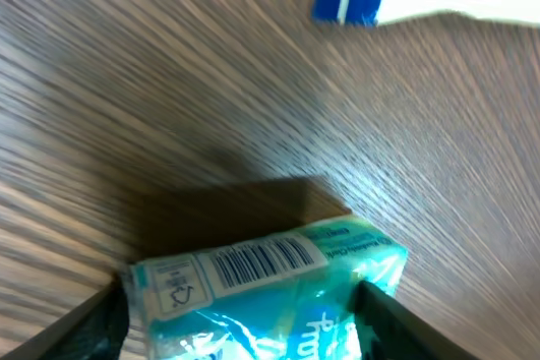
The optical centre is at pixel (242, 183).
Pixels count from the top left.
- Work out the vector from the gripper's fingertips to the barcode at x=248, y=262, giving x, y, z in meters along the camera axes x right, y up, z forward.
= (0.003, 0.012, -0.006)
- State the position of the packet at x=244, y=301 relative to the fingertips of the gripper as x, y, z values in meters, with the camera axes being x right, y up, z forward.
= (0.002, 0.005, -0.015)
